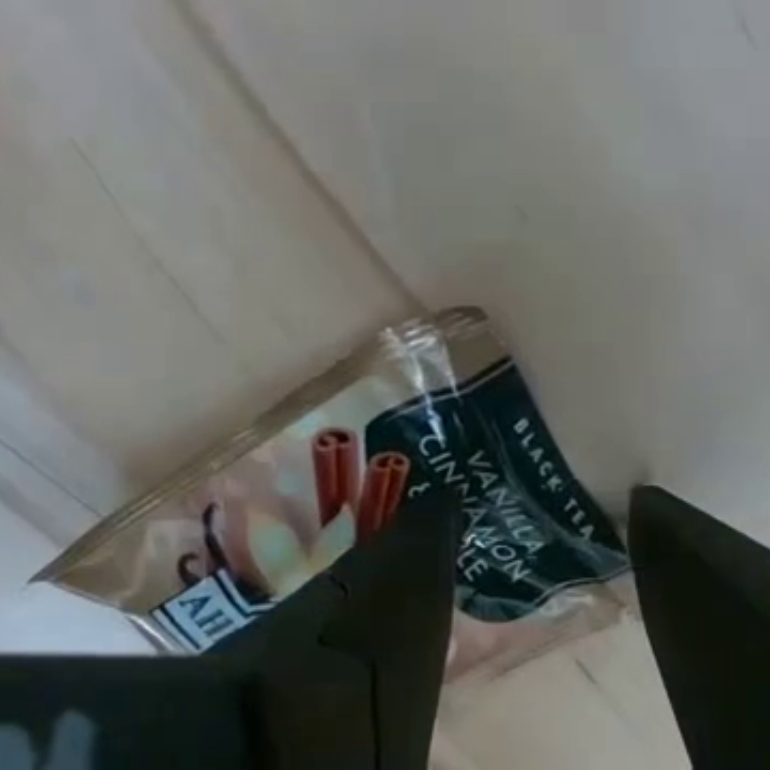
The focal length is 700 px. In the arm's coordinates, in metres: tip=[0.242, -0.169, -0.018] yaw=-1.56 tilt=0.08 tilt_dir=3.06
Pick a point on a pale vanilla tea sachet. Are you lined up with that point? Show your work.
Pale vanilla tea sachet: pixel (356, 514)
Spot straight below the gripper: (540, 508)
Error right in the image ≈ -0.028 m
Error up in the image ≈ 0.004 m
Image right, in the arm's axes = (cos(yaw), sin(yaw)) = (cos(-1.56), sin(-1.56)) = (0.011, -1.000)
Image up, in the arm's axes = (-sin(yaw), cos(yaw)) = (1.000, 0.011)
Move = error right * image right + error up * image up = -0.028 * (0.011, -1.000) + 0.004 * (1.000, 0.011) = (0.004, 0.028) m
New position = tip + move = (0.242, -0.169) + (0.004, 0.028) = (0.246, -0.141) m
Distance to move = sqrt(0.004^2 + 0.028^2) = 0.028 m
Lined up (within 0.02 m)? 0.028 >= 0.02, so no
